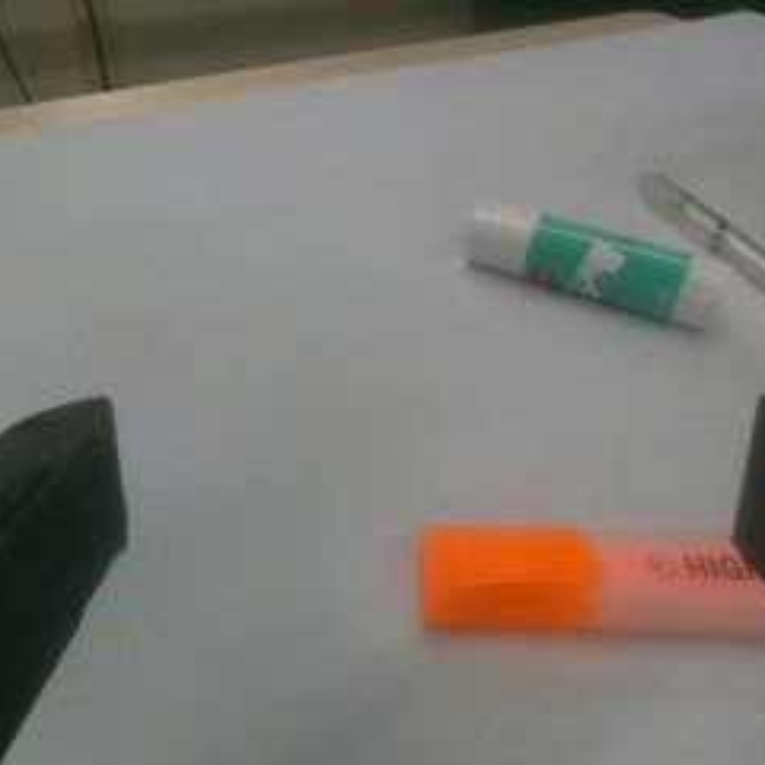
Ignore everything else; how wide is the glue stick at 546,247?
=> 2.5 cm
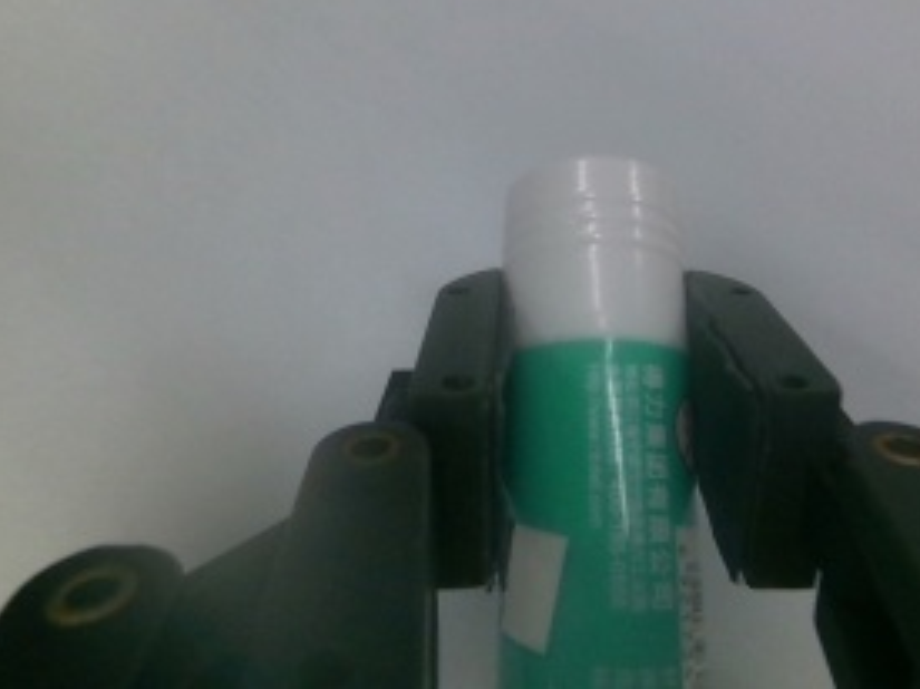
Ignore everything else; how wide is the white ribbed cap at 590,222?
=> 2.3 cm
